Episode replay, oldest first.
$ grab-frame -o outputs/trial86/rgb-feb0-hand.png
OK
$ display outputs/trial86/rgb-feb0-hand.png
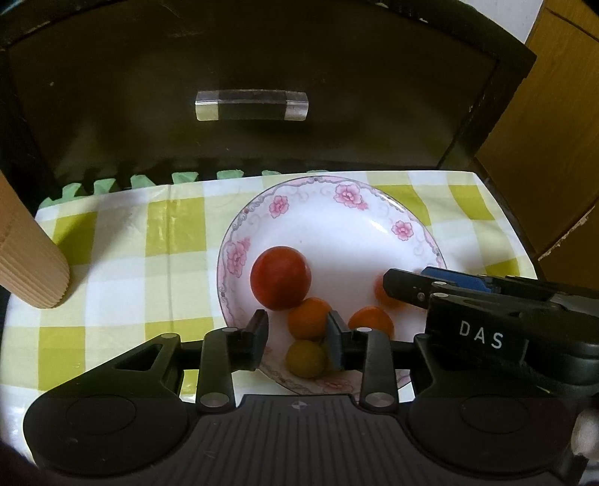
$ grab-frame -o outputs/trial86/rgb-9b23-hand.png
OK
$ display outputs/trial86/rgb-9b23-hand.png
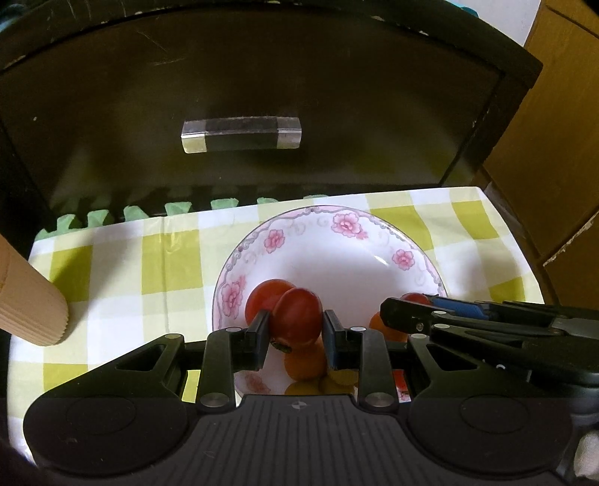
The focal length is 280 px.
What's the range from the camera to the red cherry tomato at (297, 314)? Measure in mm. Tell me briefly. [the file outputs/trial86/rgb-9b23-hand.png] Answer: 143mm or so.
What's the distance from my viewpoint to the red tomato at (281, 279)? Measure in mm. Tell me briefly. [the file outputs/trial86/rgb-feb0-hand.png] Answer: 178mm or so.
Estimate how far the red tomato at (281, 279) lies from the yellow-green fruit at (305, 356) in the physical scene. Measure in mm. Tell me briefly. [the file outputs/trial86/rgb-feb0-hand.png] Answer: About 52mm.
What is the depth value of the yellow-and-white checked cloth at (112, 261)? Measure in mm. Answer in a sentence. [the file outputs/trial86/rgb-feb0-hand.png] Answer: That's 202mm.
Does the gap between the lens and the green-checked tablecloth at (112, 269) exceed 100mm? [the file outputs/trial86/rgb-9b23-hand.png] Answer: yes
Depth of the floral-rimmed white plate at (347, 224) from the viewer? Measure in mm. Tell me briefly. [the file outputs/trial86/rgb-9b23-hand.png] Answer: Around 239mm.
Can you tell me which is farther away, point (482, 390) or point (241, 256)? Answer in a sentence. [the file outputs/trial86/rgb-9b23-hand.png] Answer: Point (241, 256) is the more distant one.
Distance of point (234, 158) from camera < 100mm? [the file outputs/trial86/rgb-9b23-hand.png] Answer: no
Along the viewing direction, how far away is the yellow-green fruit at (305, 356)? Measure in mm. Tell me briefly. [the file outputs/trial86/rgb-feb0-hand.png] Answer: Looks like 163mm.
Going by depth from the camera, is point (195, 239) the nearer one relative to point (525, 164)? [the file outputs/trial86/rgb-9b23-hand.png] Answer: yes
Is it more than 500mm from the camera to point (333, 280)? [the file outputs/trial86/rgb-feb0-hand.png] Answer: no
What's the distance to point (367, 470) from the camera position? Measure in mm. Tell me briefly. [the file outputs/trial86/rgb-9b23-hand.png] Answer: Somewhere near 39mm.
